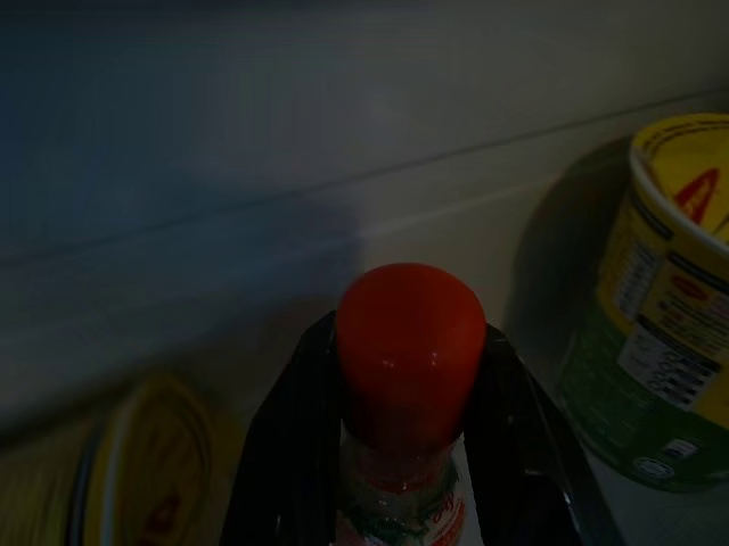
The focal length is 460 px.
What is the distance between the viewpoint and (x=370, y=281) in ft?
0.276

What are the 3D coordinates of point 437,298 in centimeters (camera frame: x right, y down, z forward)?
(1.2, 0.4, 8.0)

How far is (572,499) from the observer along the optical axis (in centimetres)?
6.1

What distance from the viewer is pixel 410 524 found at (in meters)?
0.100

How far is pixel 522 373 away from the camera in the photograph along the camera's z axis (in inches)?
2.99

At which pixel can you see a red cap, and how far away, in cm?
[407,341], 7.3 cm

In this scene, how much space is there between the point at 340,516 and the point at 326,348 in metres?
0.051

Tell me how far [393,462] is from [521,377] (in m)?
0.032

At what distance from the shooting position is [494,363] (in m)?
0.077

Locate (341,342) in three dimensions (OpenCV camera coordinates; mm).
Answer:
(-4, 12, 76)

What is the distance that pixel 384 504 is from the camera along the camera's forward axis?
0.098 m

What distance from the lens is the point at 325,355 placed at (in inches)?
3.06

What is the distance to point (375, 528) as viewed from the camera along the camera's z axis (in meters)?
0.101
